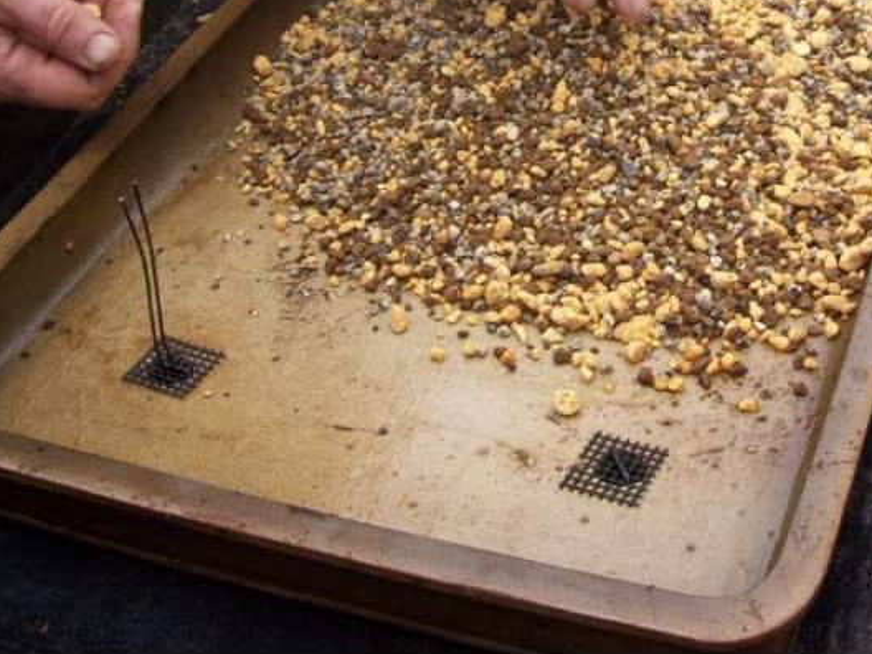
Work out how far the black drainage mesh square at 615,469 is from the camera's viewpoint. No need to be exact. Don't use digits.
=> Forty-one inches
In this photo, does point 730,78 lie less than 88 inches from the point the shot was taken from? (Y/N)
=> Y
In this picture, how far from the camera is point 93,68? No need to be exact. Don't use digits.
=> Forty-three inches
Estimate the camera's range to point 265,425. No need to be exact. Don't use digits.
=> Forty-two inches
